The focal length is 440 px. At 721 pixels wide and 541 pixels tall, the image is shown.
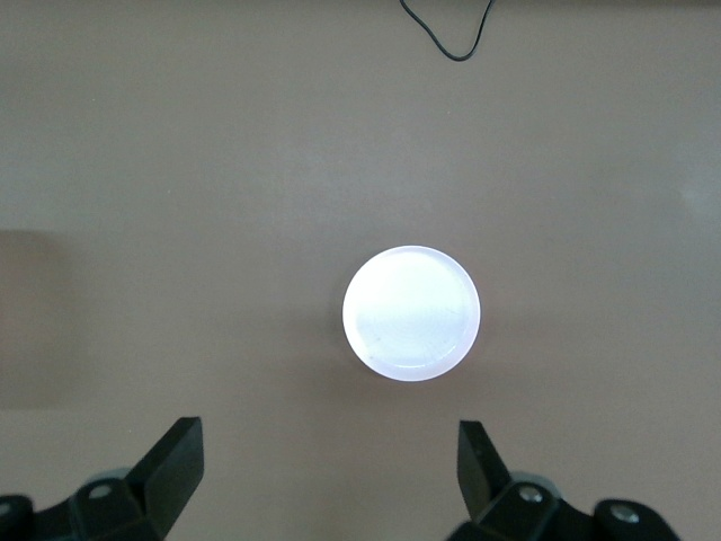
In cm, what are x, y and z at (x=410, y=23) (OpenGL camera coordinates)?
(6.3, 33.3, -57.9)

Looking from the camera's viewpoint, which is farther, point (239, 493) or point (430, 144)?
point (239, 493)

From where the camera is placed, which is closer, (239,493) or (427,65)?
(427,65)

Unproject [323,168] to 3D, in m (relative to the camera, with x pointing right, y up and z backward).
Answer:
(-0.054, 0.142, -0.597)

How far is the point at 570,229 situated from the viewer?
594mm

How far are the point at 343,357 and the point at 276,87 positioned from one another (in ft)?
1.26

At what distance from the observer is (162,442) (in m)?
0.13

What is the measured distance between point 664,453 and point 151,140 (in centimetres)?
84.5

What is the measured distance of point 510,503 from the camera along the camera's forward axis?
10.2 cm

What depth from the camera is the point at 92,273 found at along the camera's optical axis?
615 millimetres

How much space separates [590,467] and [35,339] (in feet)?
2.69

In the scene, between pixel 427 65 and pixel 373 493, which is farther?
pixel 373 493

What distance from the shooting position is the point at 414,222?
59.9 cm

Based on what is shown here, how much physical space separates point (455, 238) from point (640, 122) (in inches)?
11.48

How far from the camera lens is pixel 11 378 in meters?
0.63

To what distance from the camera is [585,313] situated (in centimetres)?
60.2

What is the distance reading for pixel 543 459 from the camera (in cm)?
61.9

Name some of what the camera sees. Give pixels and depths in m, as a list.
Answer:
- plain pale disc (411, 315): 0.603 m
